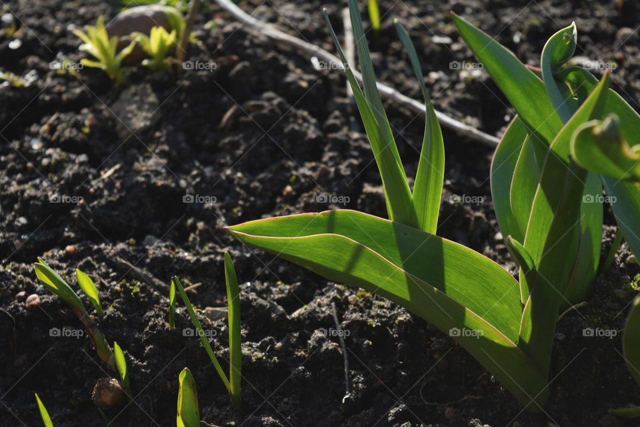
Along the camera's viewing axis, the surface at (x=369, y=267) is 0.396 meters out.
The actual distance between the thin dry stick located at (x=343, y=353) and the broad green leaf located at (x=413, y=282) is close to 0.094 meters.
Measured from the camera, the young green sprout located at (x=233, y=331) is 0.419 meters away.
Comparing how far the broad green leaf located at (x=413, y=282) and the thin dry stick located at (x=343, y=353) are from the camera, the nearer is the broad green leaf.
